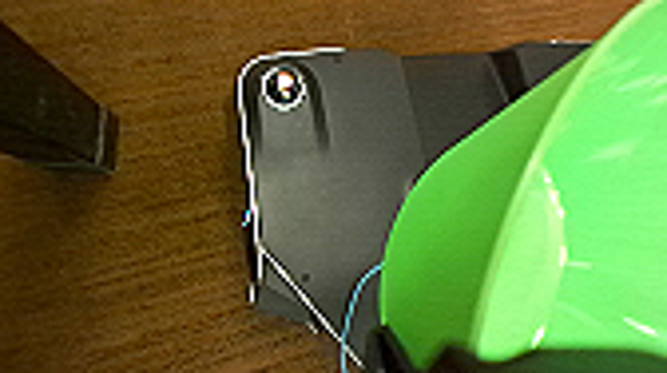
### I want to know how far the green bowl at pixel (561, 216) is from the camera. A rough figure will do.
18 cm.

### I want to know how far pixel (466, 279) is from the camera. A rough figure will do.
10 cm.

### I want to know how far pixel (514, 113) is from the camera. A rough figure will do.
12 cm.

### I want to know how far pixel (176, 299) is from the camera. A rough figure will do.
68 cm.

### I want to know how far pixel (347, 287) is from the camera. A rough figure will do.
43 cm.

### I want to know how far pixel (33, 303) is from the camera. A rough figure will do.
64 cm.

